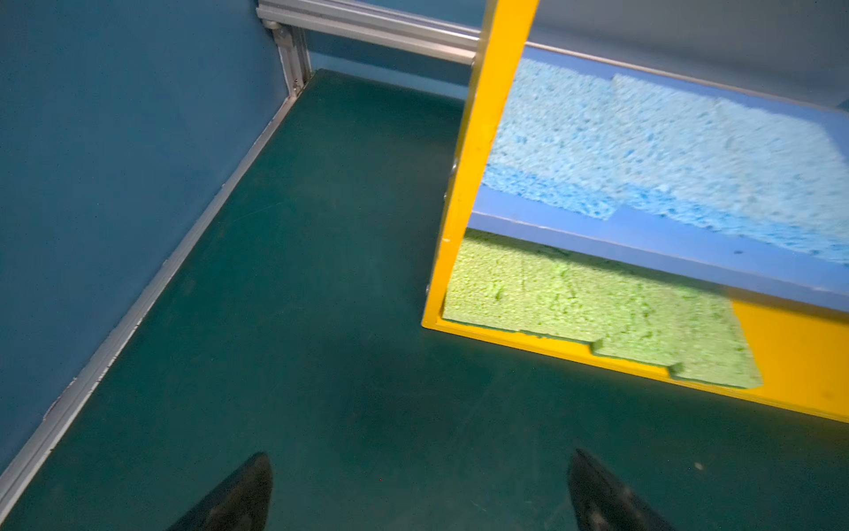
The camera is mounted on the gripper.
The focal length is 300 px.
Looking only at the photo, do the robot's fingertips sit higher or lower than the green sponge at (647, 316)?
lower
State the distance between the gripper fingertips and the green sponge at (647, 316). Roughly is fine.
roughly 27 cm
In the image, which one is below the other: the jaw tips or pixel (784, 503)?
pixel (784, 503)
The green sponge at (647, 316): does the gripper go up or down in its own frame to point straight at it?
down
